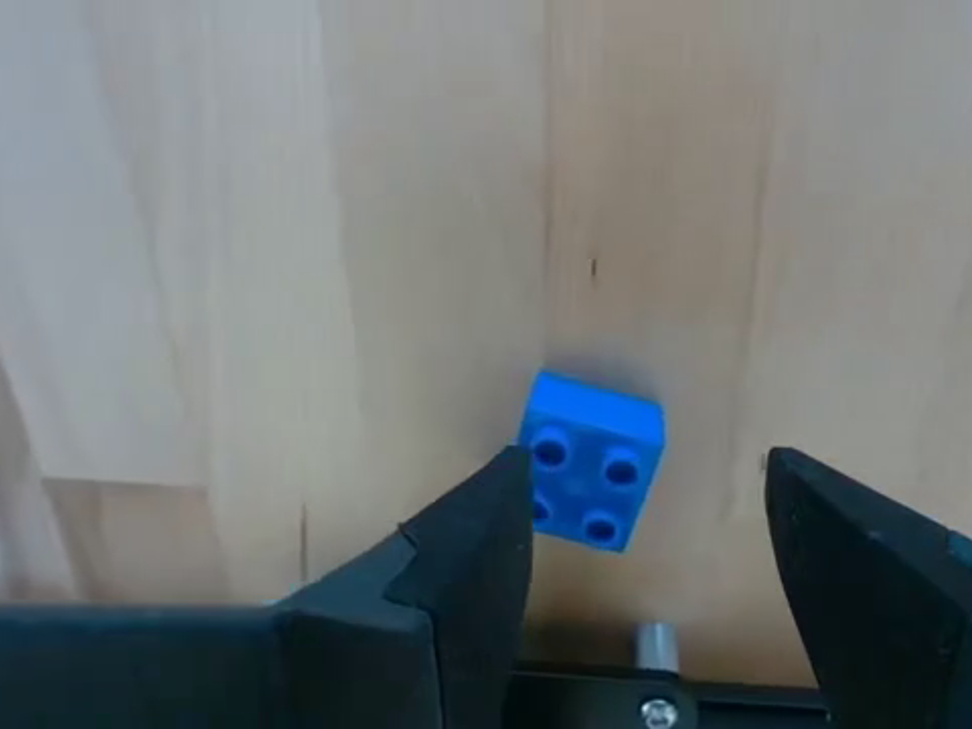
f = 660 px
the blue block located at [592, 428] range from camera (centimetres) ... 13.7
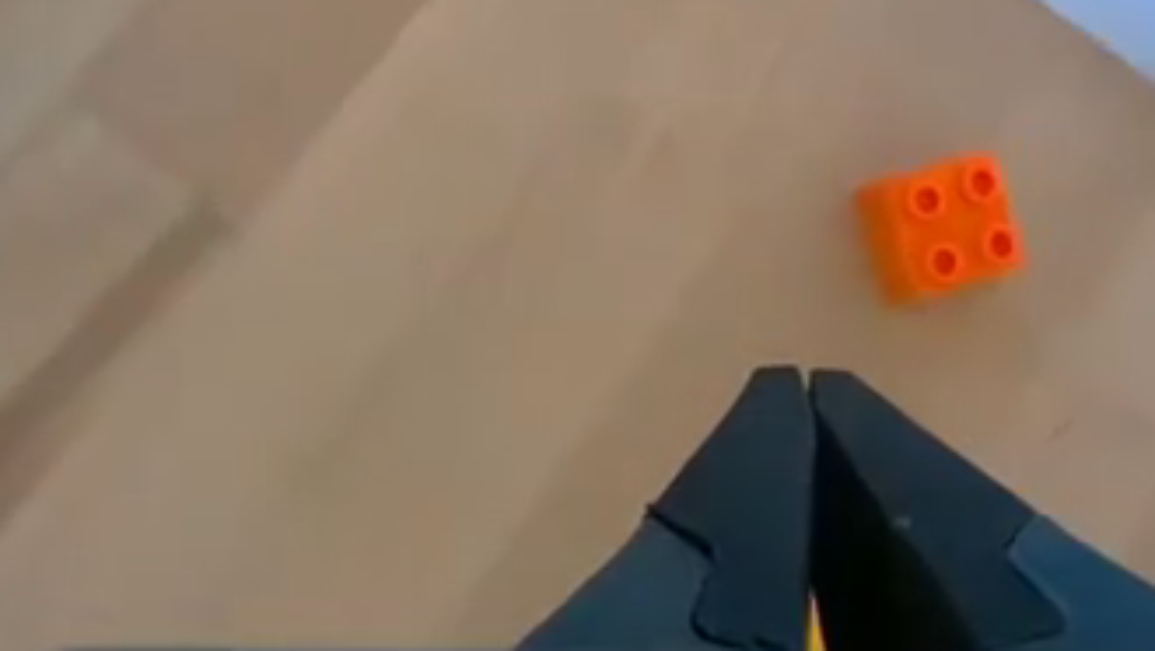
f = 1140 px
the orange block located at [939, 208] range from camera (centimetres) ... 28.5
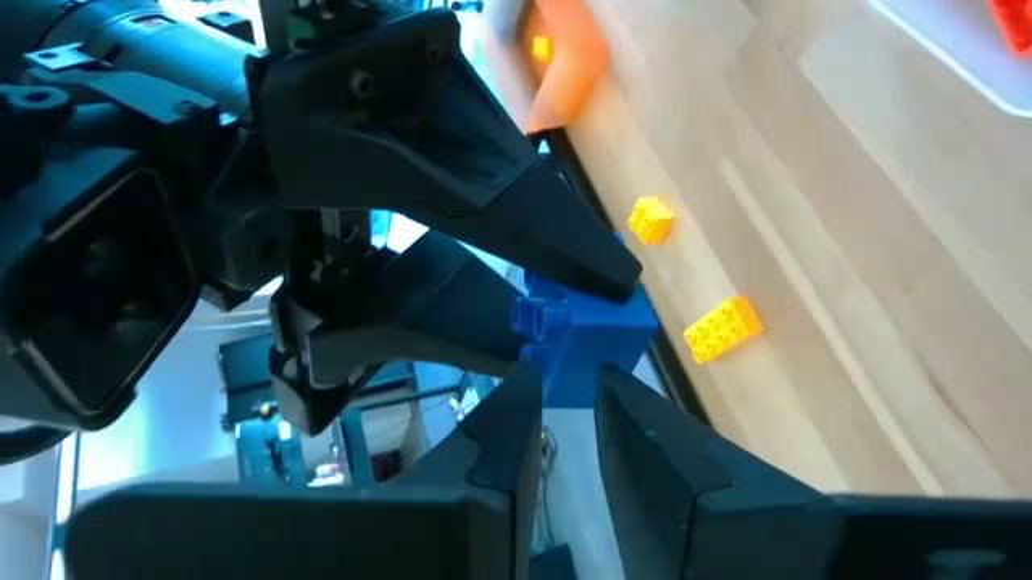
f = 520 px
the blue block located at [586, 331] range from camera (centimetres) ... 11.5
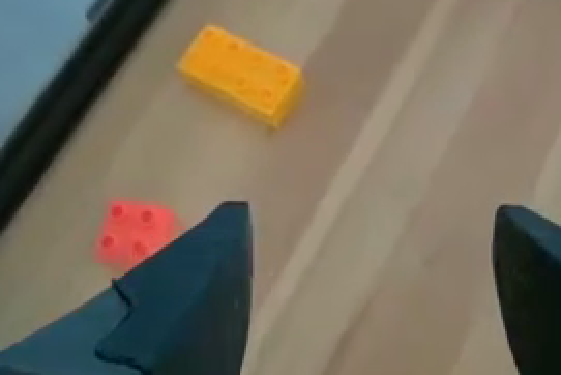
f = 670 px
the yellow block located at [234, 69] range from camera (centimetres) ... 37.4
